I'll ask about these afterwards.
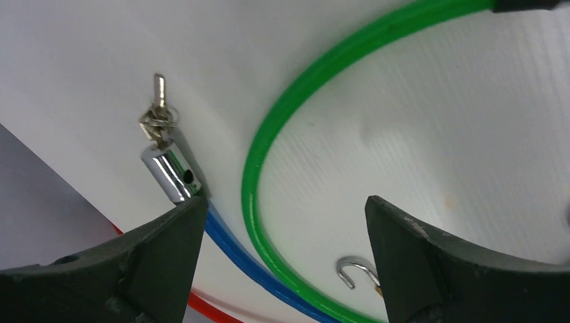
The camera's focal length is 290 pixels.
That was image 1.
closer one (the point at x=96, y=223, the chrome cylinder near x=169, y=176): the chrome cylinder near x=169, y=176
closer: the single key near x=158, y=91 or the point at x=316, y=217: the single key near x=158, y=91
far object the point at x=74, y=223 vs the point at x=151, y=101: the point at x=74, y=223
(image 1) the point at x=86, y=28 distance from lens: 0.175 m
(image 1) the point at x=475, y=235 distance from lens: 0.195 m
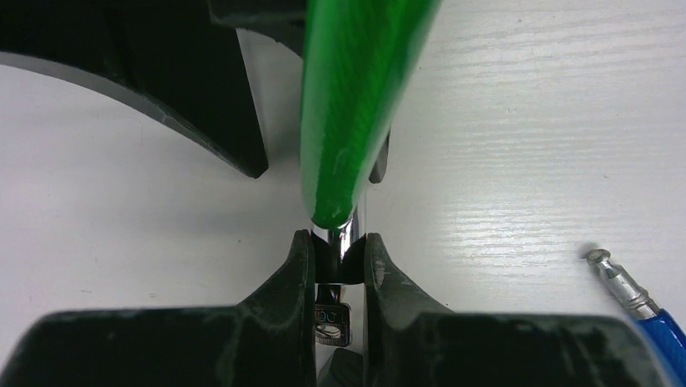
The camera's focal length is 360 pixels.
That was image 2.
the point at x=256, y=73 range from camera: 0.172 m
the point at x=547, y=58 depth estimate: 0.147 m
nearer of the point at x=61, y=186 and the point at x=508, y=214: the point at x=508, y=214
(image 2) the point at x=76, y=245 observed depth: 0.204 m
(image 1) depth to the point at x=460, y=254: 0.074 m
